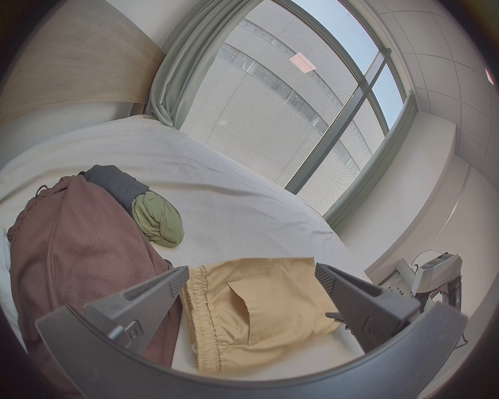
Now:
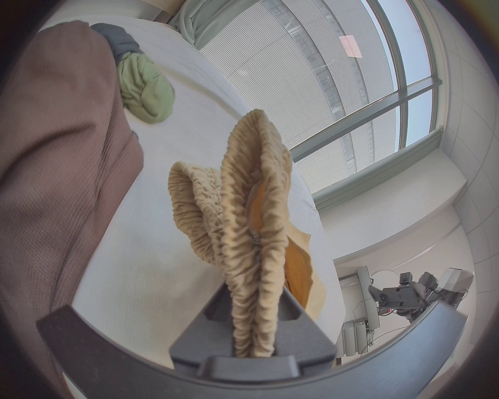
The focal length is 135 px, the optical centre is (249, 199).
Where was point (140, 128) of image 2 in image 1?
[168, 255]
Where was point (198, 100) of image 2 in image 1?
[197, 198]
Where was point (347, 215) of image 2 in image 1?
[366, 218]
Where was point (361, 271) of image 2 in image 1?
[399, 265]
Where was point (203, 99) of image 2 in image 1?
[200, 194]
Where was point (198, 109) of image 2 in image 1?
[199, 209]
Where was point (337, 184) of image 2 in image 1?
[345, 194]
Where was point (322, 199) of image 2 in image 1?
[337, 213]
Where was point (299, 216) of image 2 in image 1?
[312, 253]
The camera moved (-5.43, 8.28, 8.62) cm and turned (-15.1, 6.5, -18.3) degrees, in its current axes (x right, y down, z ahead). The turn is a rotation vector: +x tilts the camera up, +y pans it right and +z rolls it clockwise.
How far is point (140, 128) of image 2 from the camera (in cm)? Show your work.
Match in image 1: (168, 255)
Lens distortion: too large to triangulate
Estimated depth ~ 12.9 cm
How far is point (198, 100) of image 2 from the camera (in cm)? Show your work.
Match in image 1: (197, 198)
Lens distortion: too large to triangulate
Estimated depth ~ 27.2 cm
